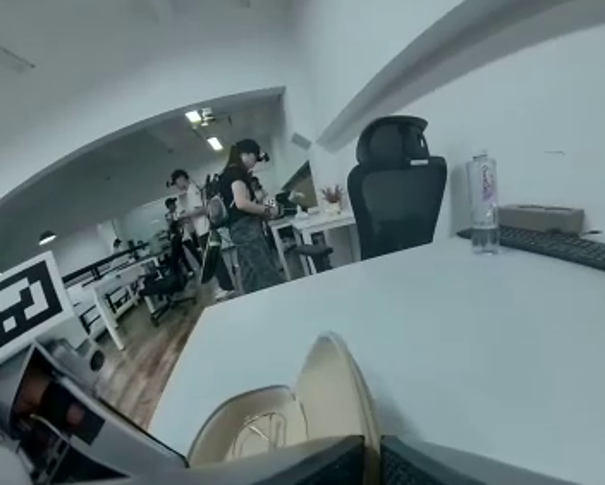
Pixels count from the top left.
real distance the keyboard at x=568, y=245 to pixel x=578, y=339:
35.9 cm
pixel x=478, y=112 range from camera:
83.9 cm
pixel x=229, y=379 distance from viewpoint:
31.1 cm
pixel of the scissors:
not in this picture
